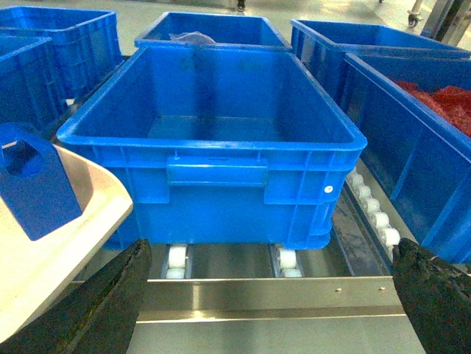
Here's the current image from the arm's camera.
How much distance separates the camera from the large blue crate at (x=417, y=155) in cm?
About 42.7 centimetres from the camera.
How far across, left or right, is the large blue crate at (x=417, y=155) from the jaws in cm?
Probably 24.7 centimetres to the right.
